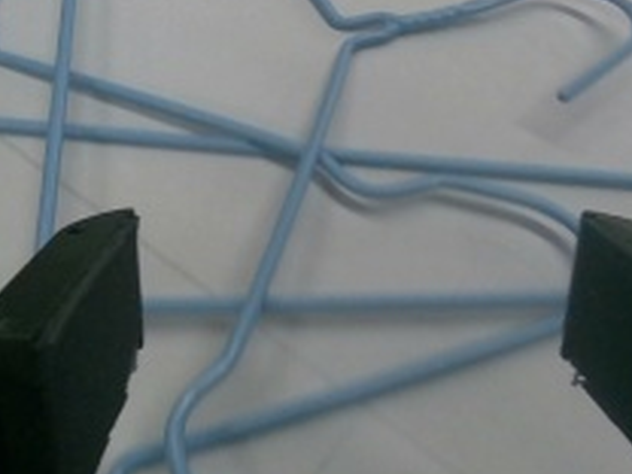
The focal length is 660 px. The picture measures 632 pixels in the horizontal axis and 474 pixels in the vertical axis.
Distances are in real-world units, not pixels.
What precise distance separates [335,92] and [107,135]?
0.077 meters

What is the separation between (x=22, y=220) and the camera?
0.646 feet

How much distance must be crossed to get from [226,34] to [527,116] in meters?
0.109

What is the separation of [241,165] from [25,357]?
148mm

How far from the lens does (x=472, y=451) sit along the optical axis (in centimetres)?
17.0

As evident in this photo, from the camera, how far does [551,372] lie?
18.1cm

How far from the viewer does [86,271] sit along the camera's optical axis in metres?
0.079

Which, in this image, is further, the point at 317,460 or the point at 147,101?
the point at 147,101

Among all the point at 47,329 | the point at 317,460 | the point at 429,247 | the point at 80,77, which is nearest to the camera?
the point at 47,329

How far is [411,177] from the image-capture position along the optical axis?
21.1cm

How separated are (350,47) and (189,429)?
5.51 inches

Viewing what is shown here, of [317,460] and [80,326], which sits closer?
[80,326]

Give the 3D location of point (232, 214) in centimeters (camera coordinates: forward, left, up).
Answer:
(20.1, 2.6, 0.7)

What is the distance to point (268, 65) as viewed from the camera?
230 millimetres

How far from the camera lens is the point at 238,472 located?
0.543 feet

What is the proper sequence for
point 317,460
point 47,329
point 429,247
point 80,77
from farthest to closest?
point 80,77 → point 429,247 → point 317,460 → point 47,329

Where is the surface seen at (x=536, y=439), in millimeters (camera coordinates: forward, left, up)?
(173, -56, -52)

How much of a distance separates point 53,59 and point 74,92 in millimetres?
18

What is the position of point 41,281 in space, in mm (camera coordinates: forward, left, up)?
(77, 32, -5)

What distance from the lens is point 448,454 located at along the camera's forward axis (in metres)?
0.170

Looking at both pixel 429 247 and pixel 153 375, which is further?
pixel 429 247

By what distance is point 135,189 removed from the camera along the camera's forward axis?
204 millimetres

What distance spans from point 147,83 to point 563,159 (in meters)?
0.141
